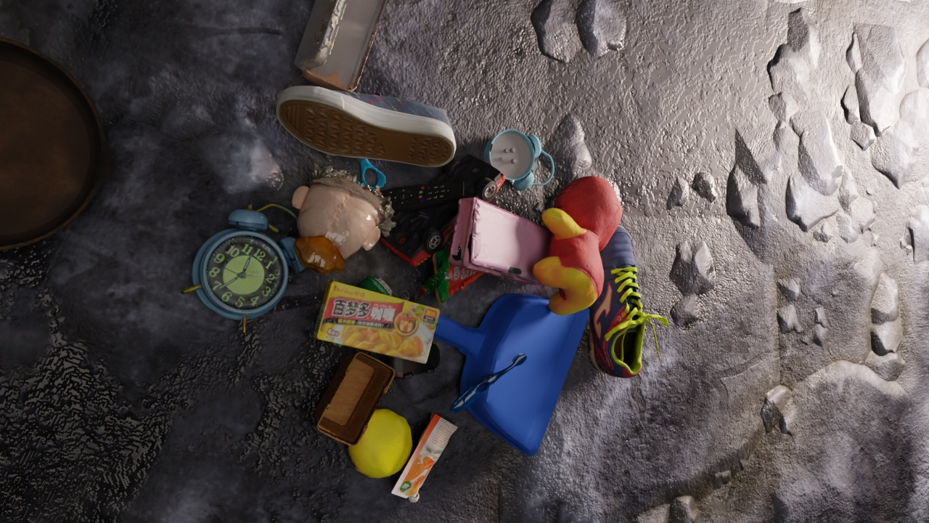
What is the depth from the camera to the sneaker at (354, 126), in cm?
87.8
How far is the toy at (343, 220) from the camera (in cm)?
84.5
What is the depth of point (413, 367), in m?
0.916
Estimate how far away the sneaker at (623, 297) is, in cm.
105.1
